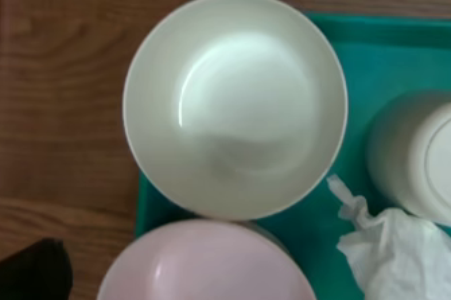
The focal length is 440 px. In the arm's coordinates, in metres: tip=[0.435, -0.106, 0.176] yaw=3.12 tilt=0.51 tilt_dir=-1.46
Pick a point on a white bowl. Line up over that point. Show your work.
White bowl: at (234, 93)
Going straight down, the gripper lands at: (297, 187)
Gap right in the picture: about -0.041 m
Gap up in the picture: about 0.052 m
Picture right, in the arm's axes = (cos(yaw), sin(yaw)) = (cos(3.12), sin(3.12)) = (-1.000, 0.022)
Picture up, in the arm's axes = (-sin(yaw), cos(yaw)) = (-0.022, -1.000)
Move = gap right * picture right + gap up * picture up = -0.041 * (-1.000, 0.022) + 0.052 * (-0.022, -1.000) = (0.040, -0.053) m
Goal = tip + move = (0.435, -0.106) + (0.040, -0.053) = (0.475, -0.159) m
Length of the move = sqrt(0.040^2 + (-0.053)^2) = 0.066 m
Lined up to begin with (within 0.02 m)? 0.066 >= 0.02, so no
